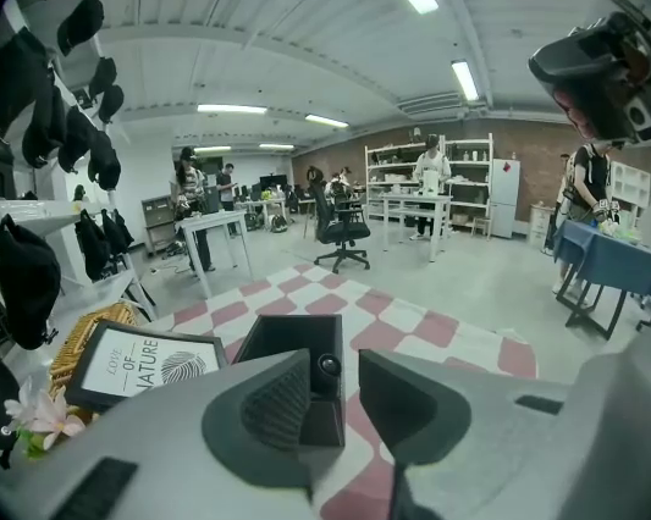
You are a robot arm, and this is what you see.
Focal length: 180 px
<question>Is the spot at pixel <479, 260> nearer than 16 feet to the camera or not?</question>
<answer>Yes</answer>
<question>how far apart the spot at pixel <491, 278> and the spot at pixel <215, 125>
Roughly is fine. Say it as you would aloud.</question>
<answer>Twenty feet</answer>
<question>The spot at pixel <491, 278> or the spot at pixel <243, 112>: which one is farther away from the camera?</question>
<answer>The spot at pixel <243, 112></answer>
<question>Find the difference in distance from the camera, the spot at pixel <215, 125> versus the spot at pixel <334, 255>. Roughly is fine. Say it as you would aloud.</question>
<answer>Five feet</answer>
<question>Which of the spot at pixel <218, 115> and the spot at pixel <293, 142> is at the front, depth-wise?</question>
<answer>The spot at pixel <218, 115></answer>
